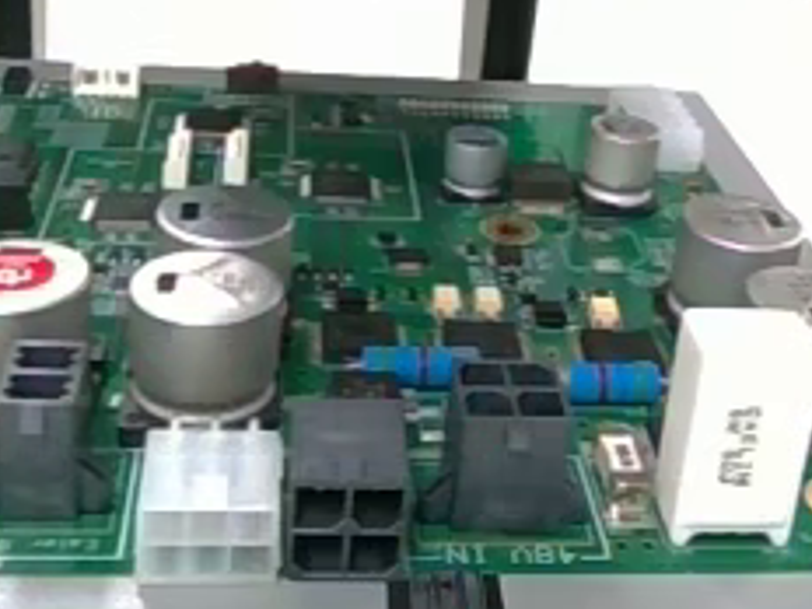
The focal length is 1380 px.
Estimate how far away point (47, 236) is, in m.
0.210
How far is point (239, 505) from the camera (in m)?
0.142
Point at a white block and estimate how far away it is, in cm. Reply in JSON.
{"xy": [736, 414], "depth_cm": 15.3}
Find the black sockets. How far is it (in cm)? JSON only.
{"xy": [351, 512], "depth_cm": 14.5}
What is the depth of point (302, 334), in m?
0.193
